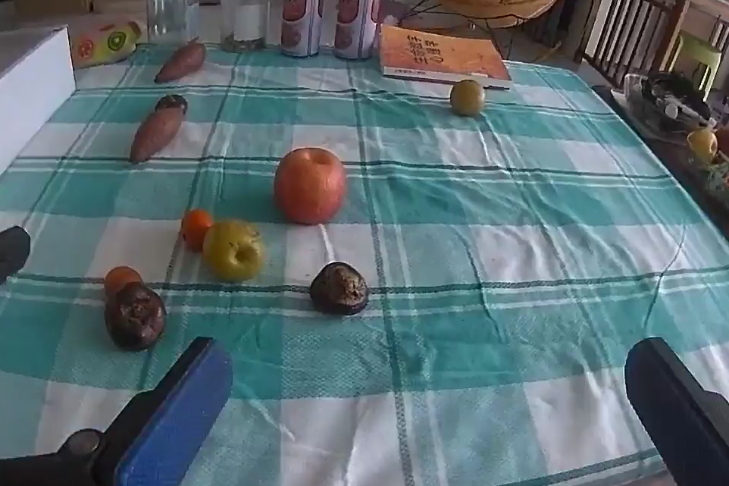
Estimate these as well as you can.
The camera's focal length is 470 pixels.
Operator: Swinging the camera right or left: which one points it more away from the dark fruit at pixel (x=135, y=312)?
Robot: Right
Operator: Suppose a depth sensor read the red apple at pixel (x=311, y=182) as exactly as far away as the book, and the reading for the book was accurate. Was the reading for the red apple too high or too low?
Robot: Too high
Operator: When the wrist drifts left in the image from above the book, is it going away from or toward the dark fruit at pixel (x=135, y=312)?
Robot: Toward
